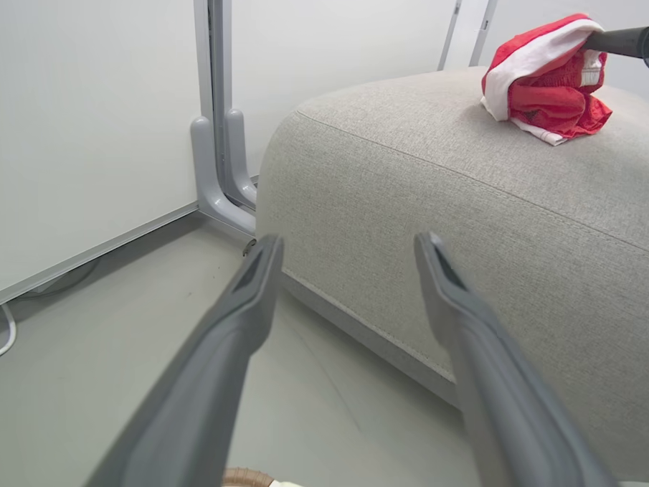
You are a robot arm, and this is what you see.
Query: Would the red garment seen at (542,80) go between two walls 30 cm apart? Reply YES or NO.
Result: YES
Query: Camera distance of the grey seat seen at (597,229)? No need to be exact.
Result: It's about 28 cm away.
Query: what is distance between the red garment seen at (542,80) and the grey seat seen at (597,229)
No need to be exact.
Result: They're about 16 cm apart.
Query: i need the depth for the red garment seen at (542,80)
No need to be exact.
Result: Approximately 34 cm.
